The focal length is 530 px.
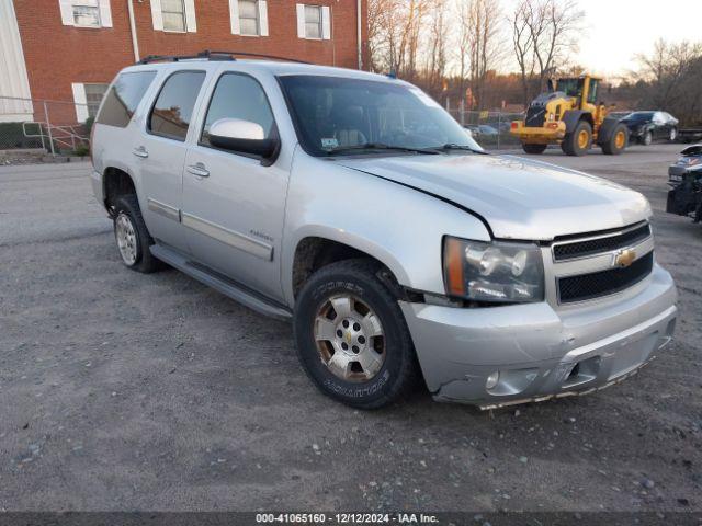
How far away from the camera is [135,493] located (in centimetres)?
227

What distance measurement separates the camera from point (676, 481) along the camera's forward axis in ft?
7.86

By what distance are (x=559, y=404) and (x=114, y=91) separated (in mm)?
4840

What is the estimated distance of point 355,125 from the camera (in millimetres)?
3463

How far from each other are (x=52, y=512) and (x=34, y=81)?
862 inches

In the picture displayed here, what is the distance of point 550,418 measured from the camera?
287 cm

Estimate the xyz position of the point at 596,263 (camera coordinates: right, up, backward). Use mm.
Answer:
(1155, -3, -2498)

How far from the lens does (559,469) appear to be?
8.11 ft

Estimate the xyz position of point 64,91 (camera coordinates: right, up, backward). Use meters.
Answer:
(-10.92, 6.53, -20.17)

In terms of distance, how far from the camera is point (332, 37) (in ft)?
82.4

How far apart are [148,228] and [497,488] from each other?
3649mm

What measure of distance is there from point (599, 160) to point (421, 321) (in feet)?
62.0

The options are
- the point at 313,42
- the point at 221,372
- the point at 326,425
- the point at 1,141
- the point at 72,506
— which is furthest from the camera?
the point at 313,42

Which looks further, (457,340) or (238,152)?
(238,152)

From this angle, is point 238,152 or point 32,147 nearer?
point 238,152

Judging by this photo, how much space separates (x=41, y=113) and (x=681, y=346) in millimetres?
22253

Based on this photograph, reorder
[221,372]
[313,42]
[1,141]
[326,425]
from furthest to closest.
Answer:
[313,42] → [1,141] → [221,372] → [326,425]

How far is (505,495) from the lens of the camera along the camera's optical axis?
2.30m

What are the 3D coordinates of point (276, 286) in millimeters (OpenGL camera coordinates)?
(-459, -146, -3285)

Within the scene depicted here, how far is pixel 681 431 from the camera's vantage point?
2.77 metres

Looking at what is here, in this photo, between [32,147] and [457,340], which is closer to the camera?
[457,340]

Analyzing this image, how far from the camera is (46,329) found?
12.7 feet

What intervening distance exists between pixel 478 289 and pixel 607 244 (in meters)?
0.75
